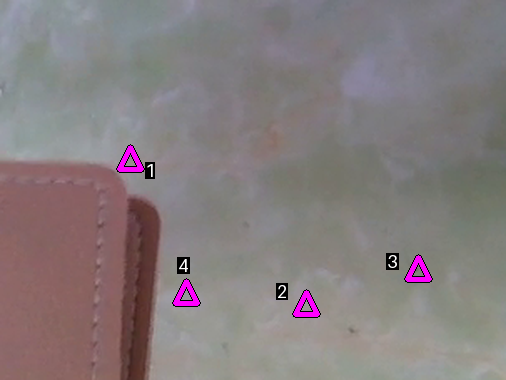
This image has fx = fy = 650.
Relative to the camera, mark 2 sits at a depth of 23.5 centimeters.
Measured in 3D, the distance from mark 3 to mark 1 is 14.0 centimeters.
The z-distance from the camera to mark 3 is 21.6 centimeters.
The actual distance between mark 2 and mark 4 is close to 5.5 centimeters.
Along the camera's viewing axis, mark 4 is 26.4 centimeters out.
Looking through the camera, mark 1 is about 29.3 centimeters away.
